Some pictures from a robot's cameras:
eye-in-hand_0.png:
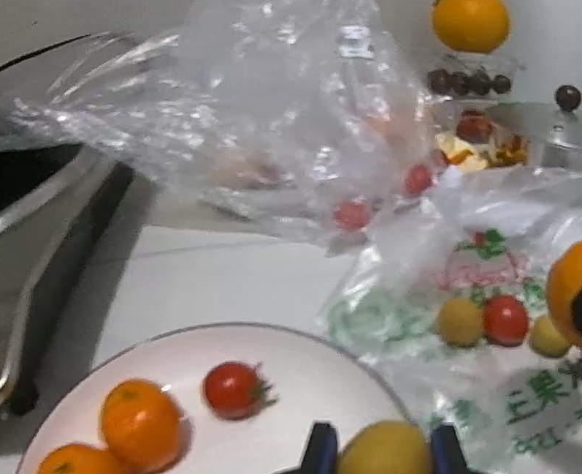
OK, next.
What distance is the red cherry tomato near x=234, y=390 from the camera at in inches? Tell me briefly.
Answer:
7.4 inches, roughly.
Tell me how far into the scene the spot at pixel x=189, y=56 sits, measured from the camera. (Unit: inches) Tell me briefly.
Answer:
Roughly 11.0 inches from the viewpoint.
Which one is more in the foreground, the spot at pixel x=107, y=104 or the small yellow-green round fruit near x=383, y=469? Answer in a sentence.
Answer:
It looks like the small yellow-green round fruit near x=383, y=469 is nearer.
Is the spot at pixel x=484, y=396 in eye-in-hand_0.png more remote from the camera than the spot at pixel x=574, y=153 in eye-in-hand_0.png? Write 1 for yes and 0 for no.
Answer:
0
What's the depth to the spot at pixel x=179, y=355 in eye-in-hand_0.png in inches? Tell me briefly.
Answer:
About 8.5 inches from the camera.
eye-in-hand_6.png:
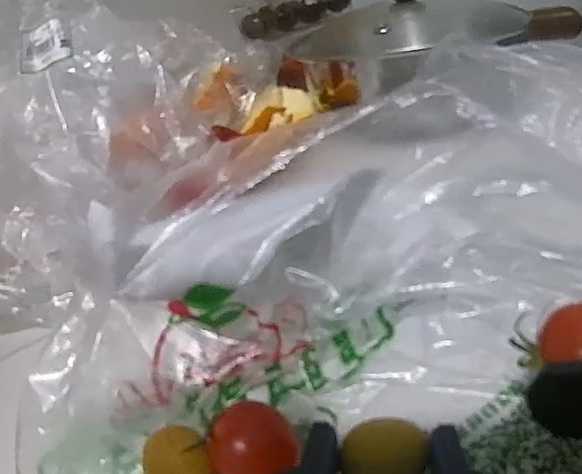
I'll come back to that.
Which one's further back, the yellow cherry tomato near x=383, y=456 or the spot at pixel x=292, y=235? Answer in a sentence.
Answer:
The spot at pixel x=292, y=235 is further.
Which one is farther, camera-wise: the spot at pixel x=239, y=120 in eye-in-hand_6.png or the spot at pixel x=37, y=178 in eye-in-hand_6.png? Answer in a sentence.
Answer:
The farther one is the spot at pixel x=239, y=120 in eye-in-hand_6.png.
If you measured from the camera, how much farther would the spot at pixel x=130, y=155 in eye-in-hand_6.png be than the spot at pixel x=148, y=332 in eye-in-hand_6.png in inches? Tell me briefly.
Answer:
3.4 inches more distance.
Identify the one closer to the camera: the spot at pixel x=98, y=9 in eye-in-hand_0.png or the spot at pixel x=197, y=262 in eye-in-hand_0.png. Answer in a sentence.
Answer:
The spot at pixel x=197, y=262 in eye-in-hand_0.png is closest.
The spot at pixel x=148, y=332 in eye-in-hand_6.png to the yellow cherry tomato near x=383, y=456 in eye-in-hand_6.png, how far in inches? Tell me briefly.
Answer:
About 3.5 inches, straight-line.
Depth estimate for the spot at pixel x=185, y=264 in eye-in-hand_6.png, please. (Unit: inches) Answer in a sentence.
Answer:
It's about 5.7 inches away.
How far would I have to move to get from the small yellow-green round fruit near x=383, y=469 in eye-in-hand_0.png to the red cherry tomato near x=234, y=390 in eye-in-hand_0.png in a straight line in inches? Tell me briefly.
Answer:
Around 4.1 inches, point to point.
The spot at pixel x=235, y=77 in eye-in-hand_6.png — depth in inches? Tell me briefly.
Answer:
Approximately 13.6 inches.
